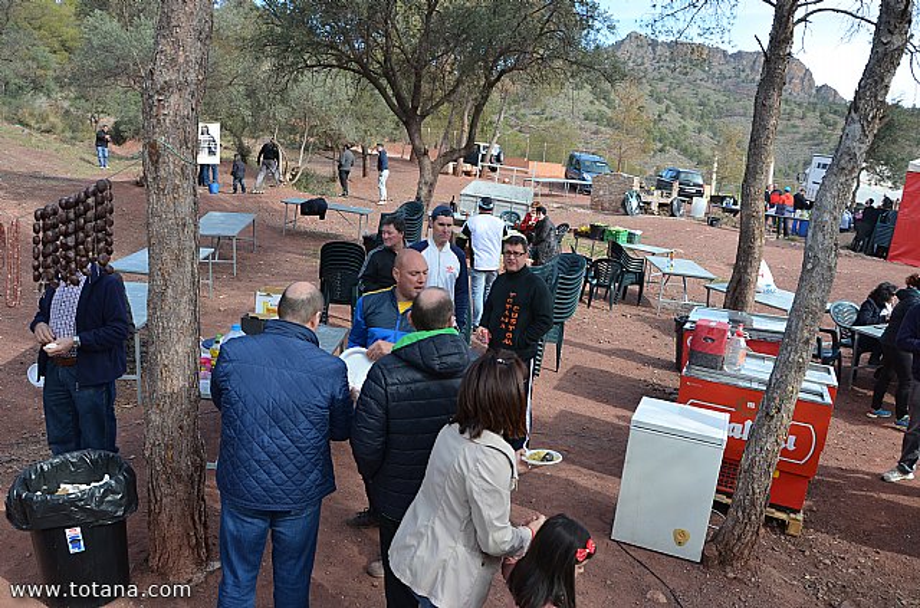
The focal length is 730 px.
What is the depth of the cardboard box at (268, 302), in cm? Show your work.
Edge pixels: (268, 287), (268, 317)
Physical span ≈ 24.7 cm
Span in the image = 317 - 287 = 30 px
Distance from the camera = focal length × physical span / span in the image = 730 × 24.7 / 30 = 601.0 cm
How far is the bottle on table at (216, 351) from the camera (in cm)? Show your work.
Edge pixels: (220, 336), (213, 366)
Physical span ≈ 21.1 cm
Span in the image = √((220 - 213)² + (366 - 336)²) = 31 px
Distance from the camera = focal length × physical span / span in the image = 730 × 21.1 / 31 = 496.9 cm
